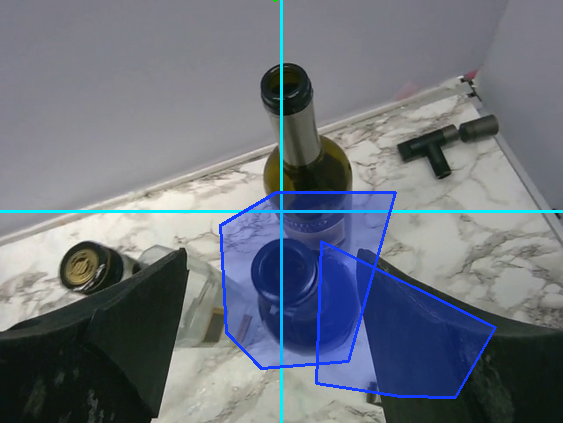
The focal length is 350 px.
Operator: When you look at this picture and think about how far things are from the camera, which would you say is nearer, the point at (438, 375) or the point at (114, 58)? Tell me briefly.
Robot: Going with the point at (438, 375).
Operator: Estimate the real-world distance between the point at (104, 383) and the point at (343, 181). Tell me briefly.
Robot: Somewhere around 22 centimetres.
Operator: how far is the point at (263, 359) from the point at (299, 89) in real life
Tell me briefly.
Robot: Around 33 centimetres.
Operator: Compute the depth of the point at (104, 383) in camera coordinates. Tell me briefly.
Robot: 8 centimetres from the camera.
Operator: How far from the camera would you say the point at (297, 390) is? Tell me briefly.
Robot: It's about 39 centimetres away.
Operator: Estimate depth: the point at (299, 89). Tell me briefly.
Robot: Maybe 18 centimetres.
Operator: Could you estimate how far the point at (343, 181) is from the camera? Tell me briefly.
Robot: 27 centimetres from the camera.
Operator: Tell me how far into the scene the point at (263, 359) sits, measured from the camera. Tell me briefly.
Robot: I'd say 41 centimetres.
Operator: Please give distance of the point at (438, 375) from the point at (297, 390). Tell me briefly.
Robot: Somewhere around 36 centimetres.
